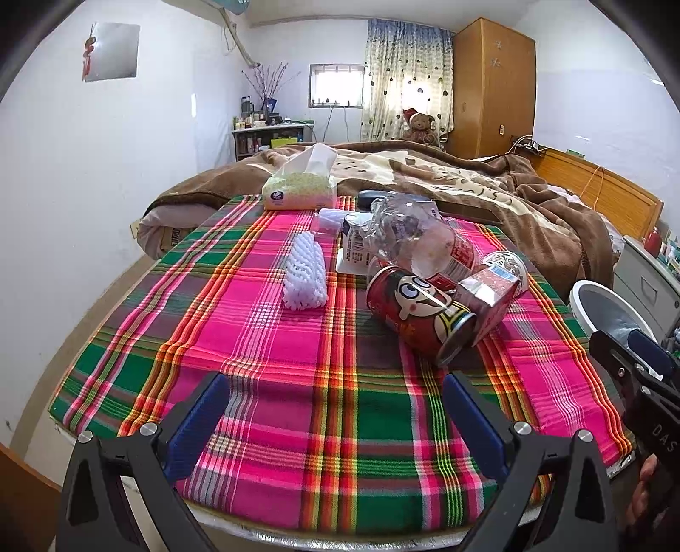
Is there a red cartoon can in view? Yes
Give a pixel on the plaid-covered table, and its distance along the optical axis in inches. (272, 339), 8.4 inches
For this image, determine the depth of pixel (315, 348). Pixel (315, 348) sits about 8.2 inches away.
Locate the tissue pack with one point. (299, 188)
Point to a pink drink carton. (488, 299)
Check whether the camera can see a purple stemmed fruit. No
